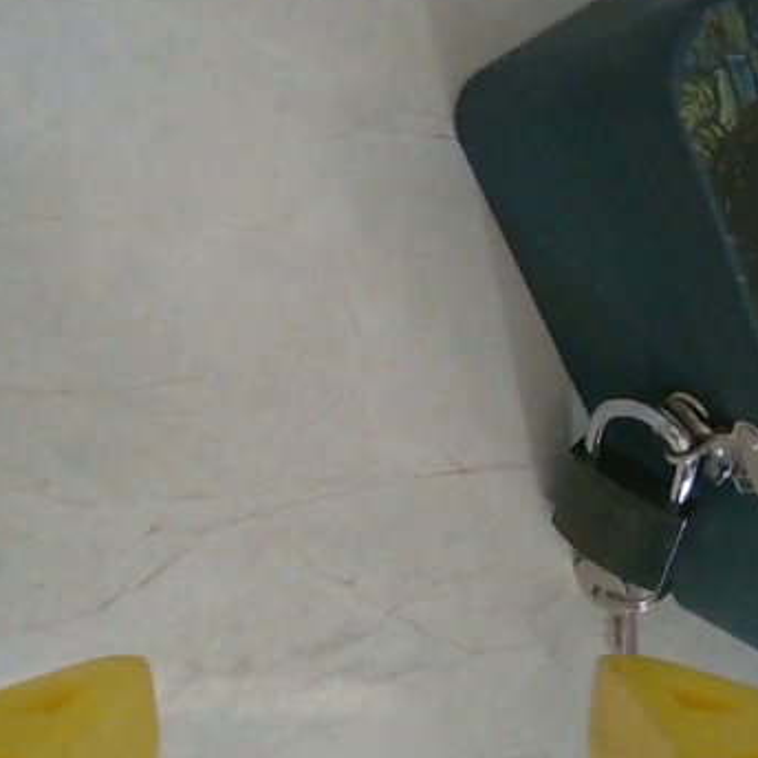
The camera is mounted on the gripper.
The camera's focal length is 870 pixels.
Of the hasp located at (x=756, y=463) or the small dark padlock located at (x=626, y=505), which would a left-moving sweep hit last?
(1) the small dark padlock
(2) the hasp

1

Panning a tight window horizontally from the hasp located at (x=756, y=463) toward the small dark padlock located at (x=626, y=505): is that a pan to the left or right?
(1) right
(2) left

2

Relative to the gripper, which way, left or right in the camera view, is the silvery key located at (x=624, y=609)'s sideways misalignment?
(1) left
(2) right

2

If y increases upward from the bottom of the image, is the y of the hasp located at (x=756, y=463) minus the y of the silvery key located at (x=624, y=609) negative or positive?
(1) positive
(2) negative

1

